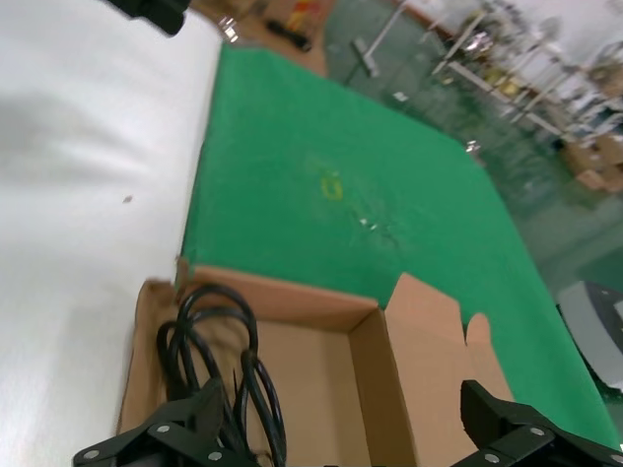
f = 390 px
- the box wall located at (363, 375) depth (from camera) (cm): 35.7
- dist the box wall located at (363, 375) to point (173, 142) (cm): 32.4
- point (31, 406) distance from viewpoint (cm): 24.1
- more distant of point (374, 233) / point (455, 415): point (374, 233)
- range to point (173, 142) (cm): 44.0
